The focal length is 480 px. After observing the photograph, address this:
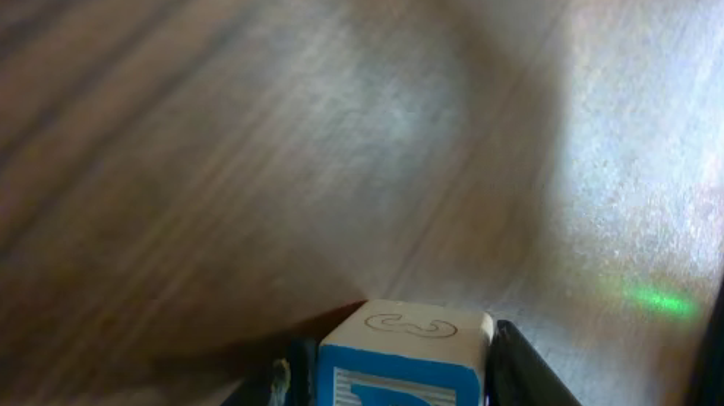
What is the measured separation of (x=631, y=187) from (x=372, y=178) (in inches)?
5.49

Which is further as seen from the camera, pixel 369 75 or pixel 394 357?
pixel 369 75

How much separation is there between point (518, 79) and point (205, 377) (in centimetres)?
11.8

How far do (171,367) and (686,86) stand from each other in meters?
0.254

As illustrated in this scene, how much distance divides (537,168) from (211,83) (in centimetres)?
10.8

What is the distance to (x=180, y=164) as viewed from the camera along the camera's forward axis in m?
0.088

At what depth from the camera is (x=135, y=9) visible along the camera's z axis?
0.082m

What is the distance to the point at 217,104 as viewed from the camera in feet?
0.299

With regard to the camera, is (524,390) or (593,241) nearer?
(524,390)

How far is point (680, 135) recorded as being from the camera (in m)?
0.224

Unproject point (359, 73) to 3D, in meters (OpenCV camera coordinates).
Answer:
(-0.001, -0.030, 0.109)

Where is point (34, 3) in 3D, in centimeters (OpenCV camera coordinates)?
(-5.0, -3.1, 7.3)

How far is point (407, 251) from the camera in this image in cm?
12.3

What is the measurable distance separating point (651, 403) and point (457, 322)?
19.8 cm

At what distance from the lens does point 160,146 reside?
86mm

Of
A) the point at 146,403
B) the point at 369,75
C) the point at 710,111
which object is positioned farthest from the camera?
the point at 710,111

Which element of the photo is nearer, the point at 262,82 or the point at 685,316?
the point at 262,82

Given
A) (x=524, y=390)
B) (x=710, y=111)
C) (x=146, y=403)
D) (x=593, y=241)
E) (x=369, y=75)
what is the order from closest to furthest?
(x=524, y=390) < (x=146, y=403) < (x=369, y=75) < (x=593, y=241) < (x=710, y=111)

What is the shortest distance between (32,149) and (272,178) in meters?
0.041

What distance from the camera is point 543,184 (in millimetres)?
157

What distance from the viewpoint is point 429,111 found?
4.85 inches

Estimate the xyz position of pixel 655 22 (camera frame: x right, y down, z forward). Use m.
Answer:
(0.129, -0.079, 0.198)

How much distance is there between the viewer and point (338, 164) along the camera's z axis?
108 mm
